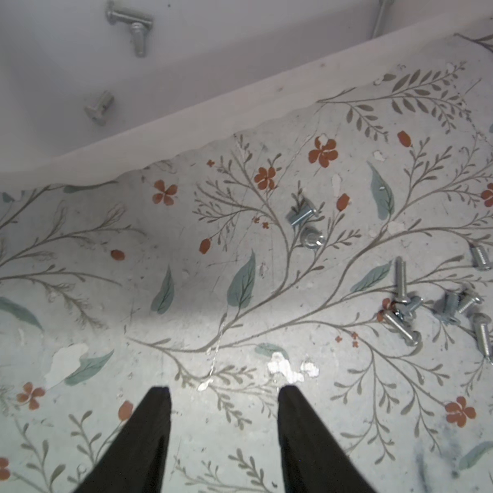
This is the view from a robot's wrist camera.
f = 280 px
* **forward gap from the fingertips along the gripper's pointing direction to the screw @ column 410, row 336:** 2 inches
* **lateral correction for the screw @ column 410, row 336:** Right
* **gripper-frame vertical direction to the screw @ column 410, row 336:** Down
